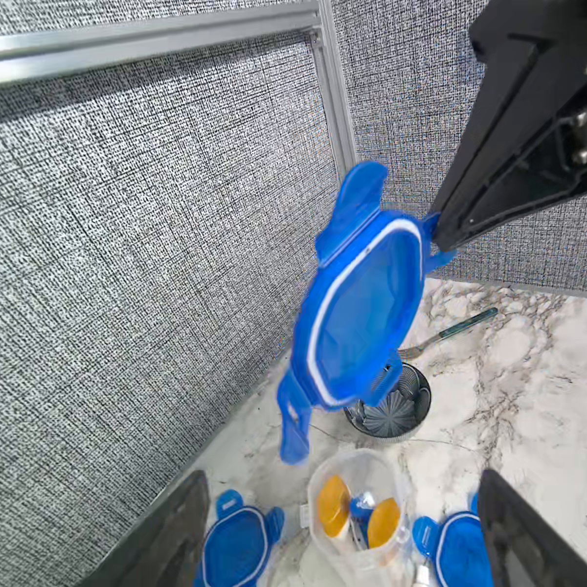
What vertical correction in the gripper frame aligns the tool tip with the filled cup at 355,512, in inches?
down by 6.3 inches
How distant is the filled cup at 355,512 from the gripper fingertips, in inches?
7.3 inches
